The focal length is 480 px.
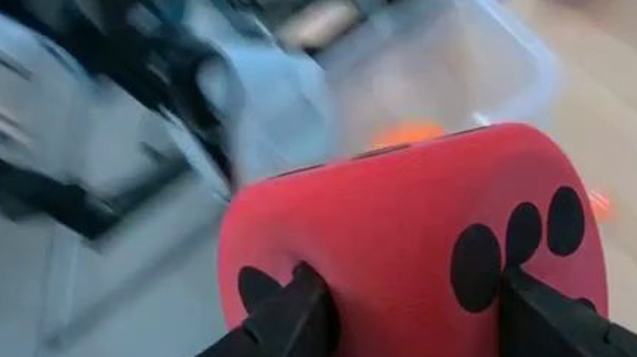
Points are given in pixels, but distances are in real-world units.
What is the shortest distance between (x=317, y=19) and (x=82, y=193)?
47.2cm

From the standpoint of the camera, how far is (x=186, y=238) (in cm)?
215.6

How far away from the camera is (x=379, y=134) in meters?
0.595

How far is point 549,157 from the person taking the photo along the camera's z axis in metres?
0.107

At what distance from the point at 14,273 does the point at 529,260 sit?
135.93 inches

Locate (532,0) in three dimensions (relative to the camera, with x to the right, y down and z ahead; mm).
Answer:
(261, -216, 569)

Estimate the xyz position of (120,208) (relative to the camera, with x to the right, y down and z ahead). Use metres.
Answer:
(-0.316, 0.050, 0.813)

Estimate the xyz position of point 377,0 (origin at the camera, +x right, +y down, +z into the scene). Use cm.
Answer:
(8.9, -26.0, 71.2)

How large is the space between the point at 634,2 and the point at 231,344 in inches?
22.56

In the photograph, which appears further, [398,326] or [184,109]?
[184,109]

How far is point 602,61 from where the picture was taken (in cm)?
46.2

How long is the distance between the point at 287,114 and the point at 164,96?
0.199m

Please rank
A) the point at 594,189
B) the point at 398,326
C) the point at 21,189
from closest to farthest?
1. the point at 398,326
2. the point at 594,189
3. the point at 21,189

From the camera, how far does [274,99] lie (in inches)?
21.16

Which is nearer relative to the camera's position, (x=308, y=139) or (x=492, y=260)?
(x=492, y=260)

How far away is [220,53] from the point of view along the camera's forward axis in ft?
1.727

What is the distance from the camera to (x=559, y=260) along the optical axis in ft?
0.358

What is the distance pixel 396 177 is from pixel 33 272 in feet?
10.601

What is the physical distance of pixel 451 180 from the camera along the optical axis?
0.092 metres

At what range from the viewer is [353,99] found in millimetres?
664

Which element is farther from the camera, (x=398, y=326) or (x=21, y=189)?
(x=21, y=189)

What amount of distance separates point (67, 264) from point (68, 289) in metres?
0.206

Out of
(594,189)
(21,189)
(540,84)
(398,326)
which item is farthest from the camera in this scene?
(21,189)
